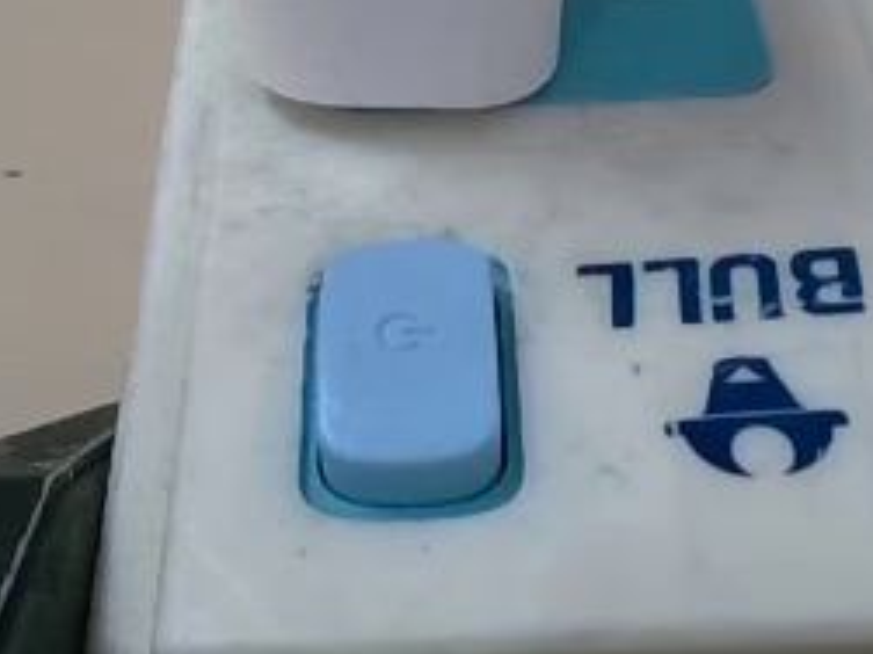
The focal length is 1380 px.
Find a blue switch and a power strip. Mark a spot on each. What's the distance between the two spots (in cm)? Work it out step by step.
Blue switch: at (408, 360), depth ≈ 7.9 cm
Power strip: at (770, 558), depth ≈ 7.4 cm
Offset in the image plane ≈ 2.2 cm
Depth offset = 7.9 − 7.4 = 0.5 cm
Straight-line distance = √(offset in the image plane² + depth offset²) = √(2.2² + 0.5²) = 2.3 cm
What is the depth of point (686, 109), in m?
0.095
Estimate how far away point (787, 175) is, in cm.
9.1
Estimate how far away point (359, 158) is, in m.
0.094
